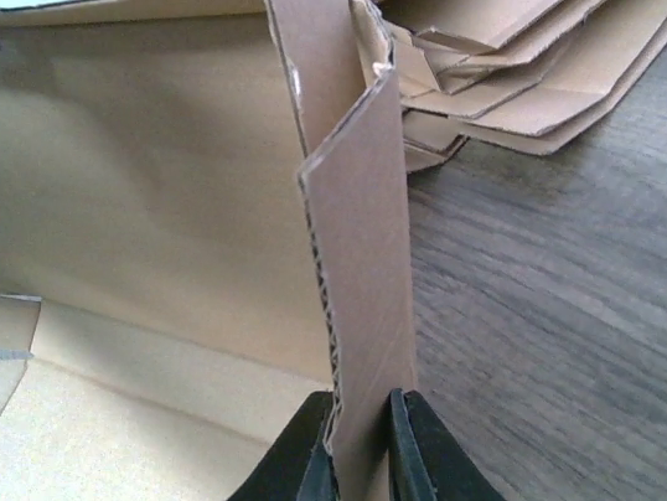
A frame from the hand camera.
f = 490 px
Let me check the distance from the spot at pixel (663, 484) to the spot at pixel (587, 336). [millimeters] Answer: Straight line: 54 millimeters.
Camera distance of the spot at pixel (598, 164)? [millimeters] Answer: Maybe 226 millimeters.
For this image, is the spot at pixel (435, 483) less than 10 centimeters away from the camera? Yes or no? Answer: yes
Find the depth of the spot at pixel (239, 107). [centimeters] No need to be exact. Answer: The camera is 11 centimeters from the spot at pixel (239, 107).
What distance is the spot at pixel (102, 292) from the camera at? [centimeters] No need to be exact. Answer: Approximately 23 centimeters.
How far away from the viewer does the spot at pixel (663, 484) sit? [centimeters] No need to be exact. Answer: The spot at pixel (663, 484) sits about 15 centimeters away.
